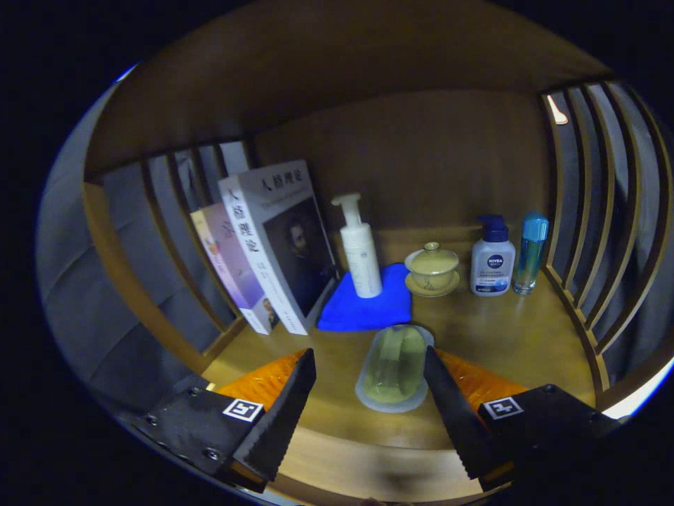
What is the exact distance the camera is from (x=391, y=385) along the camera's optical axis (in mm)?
169

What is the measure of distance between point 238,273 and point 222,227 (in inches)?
2.91

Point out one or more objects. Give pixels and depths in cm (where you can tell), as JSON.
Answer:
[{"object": "blue pump", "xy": [492, 260], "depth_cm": 25.5}, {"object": "saucer", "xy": [437, 293], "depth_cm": 30.7}, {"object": "blue cloth", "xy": [368, 306], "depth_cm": 31.8}, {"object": "white pump bottle", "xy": [361, 253], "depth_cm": 31.5}, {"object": "clear plastic wrapper", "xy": [394, 367]}, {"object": "wooden countertop", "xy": [515, 337], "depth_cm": 20.0}]

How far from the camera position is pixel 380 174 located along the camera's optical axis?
34.4cm

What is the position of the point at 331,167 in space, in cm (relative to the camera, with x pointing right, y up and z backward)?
(-1.5, 16.6, -36.8)

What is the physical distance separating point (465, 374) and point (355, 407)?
159 millimetres

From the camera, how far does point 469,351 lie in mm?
212

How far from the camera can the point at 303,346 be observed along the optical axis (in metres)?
0.296

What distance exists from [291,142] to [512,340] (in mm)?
488

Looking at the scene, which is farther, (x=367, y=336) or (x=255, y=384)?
(x=367, y=336)

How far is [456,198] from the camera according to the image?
0.316m

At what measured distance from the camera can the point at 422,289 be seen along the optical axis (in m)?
0.324

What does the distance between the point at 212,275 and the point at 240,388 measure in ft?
0.932

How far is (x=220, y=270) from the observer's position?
0.284 m

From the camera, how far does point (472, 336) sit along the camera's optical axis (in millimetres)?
231

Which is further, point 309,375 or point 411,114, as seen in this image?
point 411,114

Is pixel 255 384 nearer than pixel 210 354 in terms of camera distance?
Yes

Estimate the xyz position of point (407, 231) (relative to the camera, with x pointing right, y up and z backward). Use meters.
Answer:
(0.119, 0.043, -0.378)
